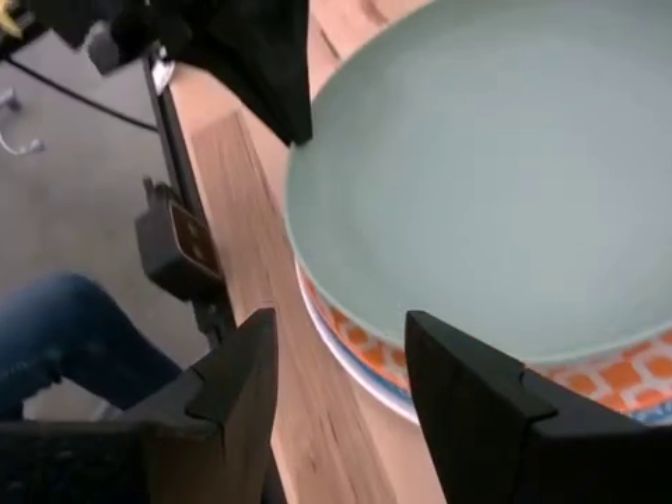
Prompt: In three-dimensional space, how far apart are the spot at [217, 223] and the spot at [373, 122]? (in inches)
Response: 5.1 inches

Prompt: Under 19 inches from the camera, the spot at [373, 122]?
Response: yes

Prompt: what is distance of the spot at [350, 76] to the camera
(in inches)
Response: 9.5 inches

